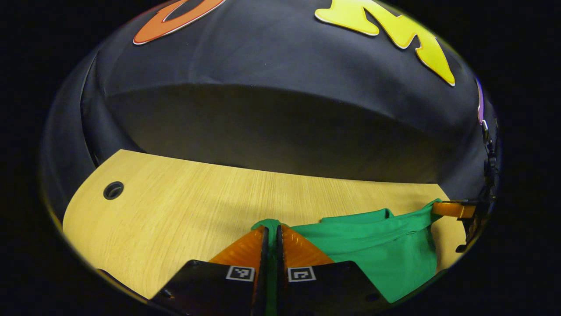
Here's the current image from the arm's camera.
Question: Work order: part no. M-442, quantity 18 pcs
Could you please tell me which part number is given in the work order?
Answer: The part number given in the work order is M-442.

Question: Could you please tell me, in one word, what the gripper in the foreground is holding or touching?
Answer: Fabric

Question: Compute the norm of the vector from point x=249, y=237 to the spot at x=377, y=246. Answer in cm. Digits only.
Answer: 17.8

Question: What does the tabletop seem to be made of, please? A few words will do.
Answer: Light wood or wood-effect laminate

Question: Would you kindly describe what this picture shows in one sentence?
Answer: A wide-angle view shows a gripper with orange fingers and black-and-white markers at a light wooden table with green cloth on it, with a dark backdrop bearing large orange and yellow letter shapes behind.

